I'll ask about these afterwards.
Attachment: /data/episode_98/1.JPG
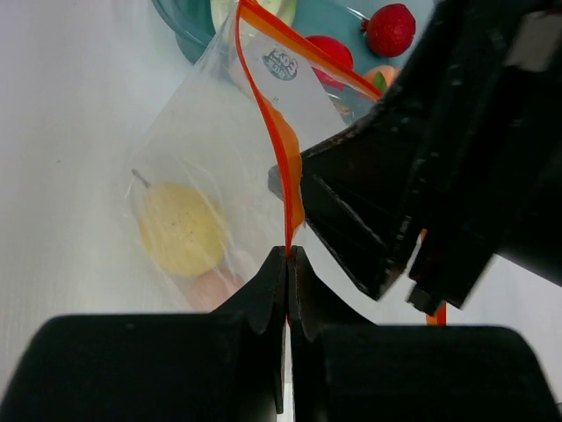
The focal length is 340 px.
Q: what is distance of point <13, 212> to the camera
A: Looks like 11.8 inches.
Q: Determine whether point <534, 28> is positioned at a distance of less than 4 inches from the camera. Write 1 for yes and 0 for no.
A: 1
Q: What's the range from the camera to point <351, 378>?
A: 1.2 inches, roughly.
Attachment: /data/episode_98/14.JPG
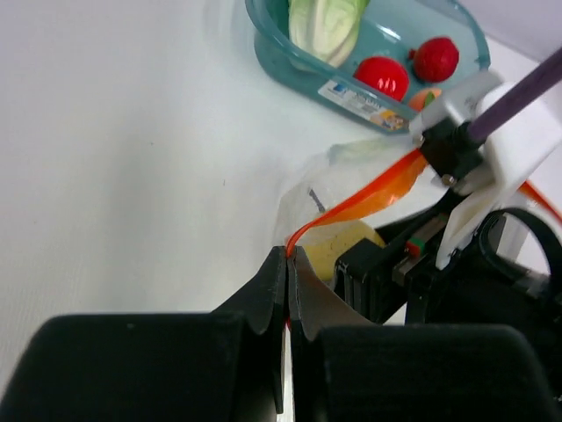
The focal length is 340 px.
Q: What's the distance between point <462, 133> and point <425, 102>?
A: The distance is about 14.8 inches.
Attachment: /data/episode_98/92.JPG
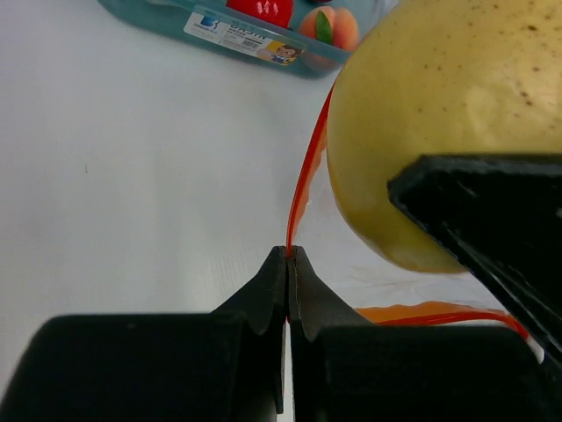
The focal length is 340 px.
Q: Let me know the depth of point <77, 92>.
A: Depth: 12.0 inches.
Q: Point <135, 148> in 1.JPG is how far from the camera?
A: Estimated at 13.8 inches.
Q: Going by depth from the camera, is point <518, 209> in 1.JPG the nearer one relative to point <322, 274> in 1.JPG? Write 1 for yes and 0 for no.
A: 1
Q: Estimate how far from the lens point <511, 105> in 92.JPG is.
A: Close to 2.9 inches.
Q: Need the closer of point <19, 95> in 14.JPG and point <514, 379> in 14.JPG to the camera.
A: Looks like point <514, 379> in 14.JPG.
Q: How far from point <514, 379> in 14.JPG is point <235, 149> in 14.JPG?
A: Close to 15.2 inches.
